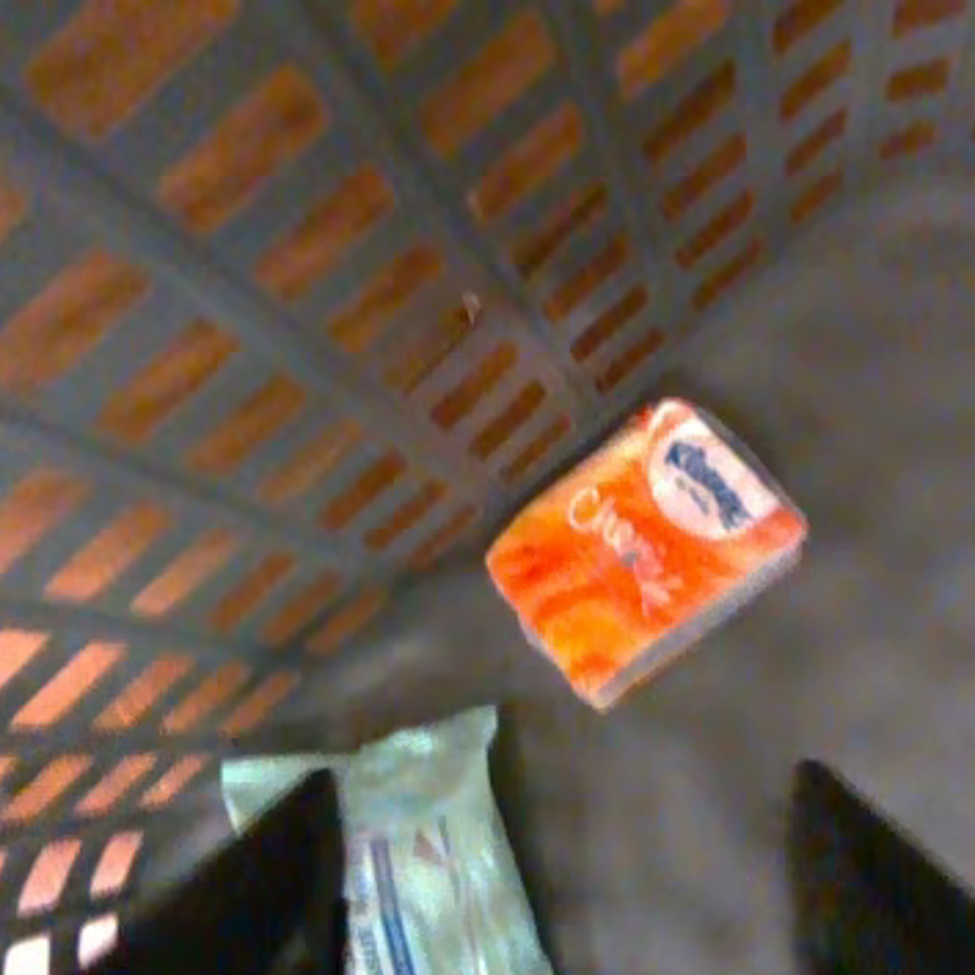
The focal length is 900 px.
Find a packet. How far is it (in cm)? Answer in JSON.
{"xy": [659, 535], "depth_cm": 23.3}
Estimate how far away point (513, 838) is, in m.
0.256
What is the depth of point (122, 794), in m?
0.239
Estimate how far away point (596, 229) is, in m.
0.197
